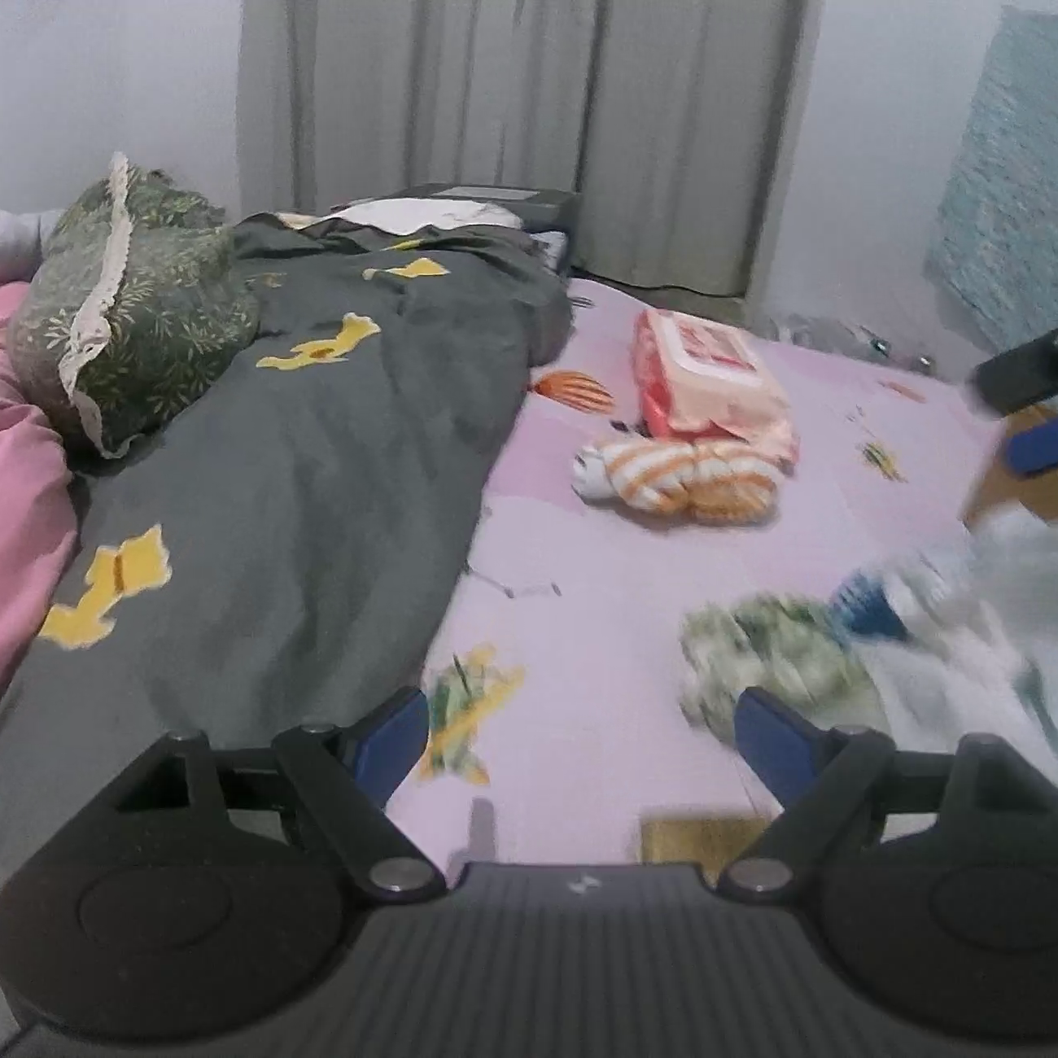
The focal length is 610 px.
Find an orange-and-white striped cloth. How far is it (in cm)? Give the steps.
Position in the image: (727, 483)
Opposite edges: (573, 477), (778, 482)
Apparent size = sqrt((778 - 573)^2 + (482 - 477)^2) = 205 px
Physical size ≈ 12.9 cm
Distance = focal length * physical size / apparent size = 610 * 12.9 / 205 = 38.4 cm
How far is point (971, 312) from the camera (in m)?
1.53
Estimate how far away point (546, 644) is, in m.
0.28
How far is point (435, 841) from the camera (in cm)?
20.7
